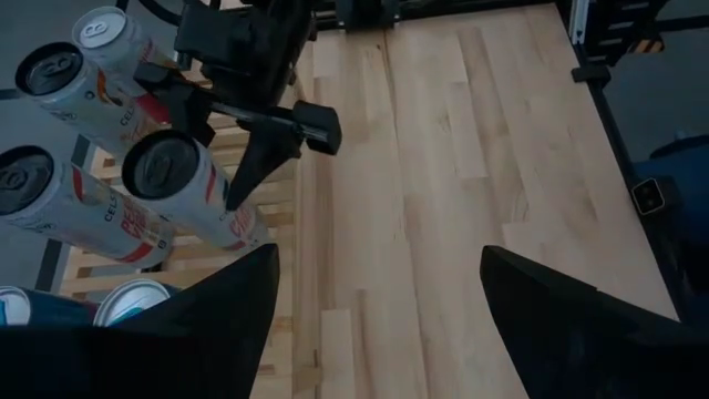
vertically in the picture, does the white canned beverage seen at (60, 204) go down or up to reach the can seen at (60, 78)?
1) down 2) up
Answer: 2) up
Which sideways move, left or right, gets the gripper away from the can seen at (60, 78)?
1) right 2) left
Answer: 1) right
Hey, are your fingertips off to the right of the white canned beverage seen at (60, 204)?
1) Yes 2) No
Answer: 1) Yes
